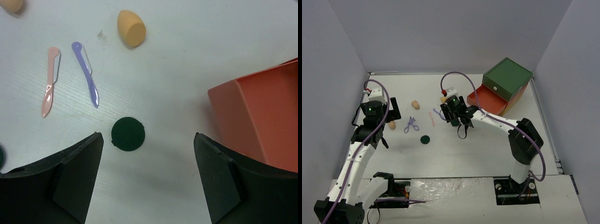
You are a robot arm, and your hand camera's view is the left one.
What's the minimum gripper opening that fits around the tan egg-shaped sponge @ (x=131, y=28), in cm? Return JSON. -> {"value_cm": 4.0}
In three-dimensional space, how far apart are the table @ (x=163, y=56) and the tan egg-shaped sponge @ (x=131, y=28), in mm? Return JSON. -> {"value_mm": 73}
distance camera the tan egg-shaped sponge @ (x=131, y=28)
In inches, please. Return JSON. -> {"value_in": 10.4}
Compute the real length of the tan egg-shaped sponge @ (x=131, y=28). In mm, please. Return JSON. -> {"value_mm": 56}
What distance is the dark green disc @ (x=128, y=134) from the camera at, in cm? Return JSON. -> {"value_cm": 28.6}
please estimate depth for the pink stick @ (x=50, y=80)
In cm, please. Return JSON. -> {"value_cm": 27.1}
